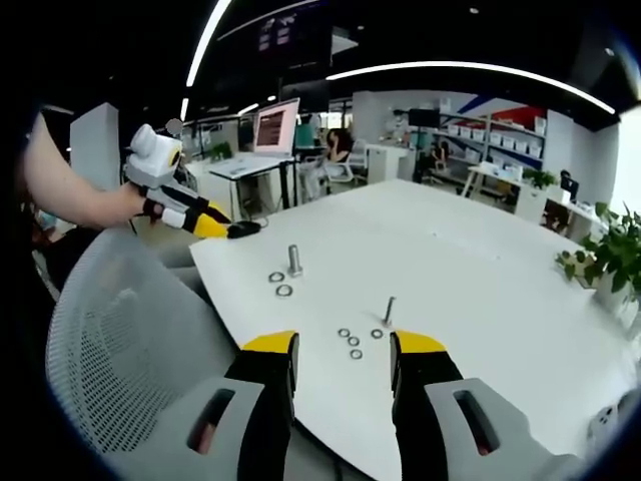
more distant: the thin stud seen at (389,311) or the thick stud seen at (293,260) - the thick stud
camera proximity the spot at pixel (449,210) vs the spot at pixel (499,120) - the spot at pixel (449,210)
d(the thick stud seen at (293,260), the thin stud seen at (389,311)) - 20.9cm
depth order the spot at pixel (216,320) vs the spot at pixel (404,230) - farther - the spot at pixel (404,230)
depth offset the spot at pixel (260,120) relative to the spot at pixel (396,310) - 51.3cm
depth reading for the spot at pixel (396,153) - 337.7cm
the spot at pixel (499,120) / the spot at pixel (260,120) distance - 532.1cm
